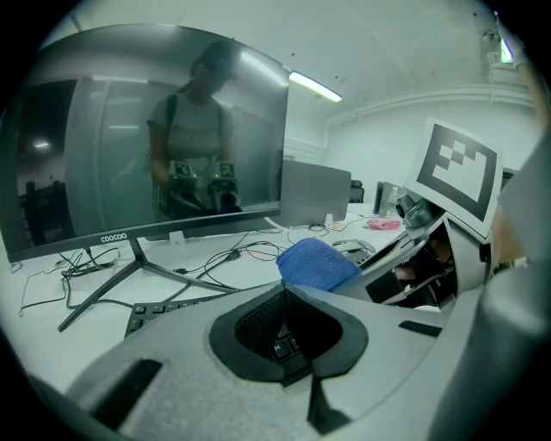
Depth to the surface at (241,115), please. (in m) 0.189 m
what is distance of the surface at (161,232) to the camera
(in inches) 6.1 in
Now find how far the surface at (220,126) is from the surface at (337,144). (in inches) 149.4 in
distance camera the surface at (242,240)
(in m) 0.380 m
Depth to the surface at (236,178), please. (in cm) 21.7 cm
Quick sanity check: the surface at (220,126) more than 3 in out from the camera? yes
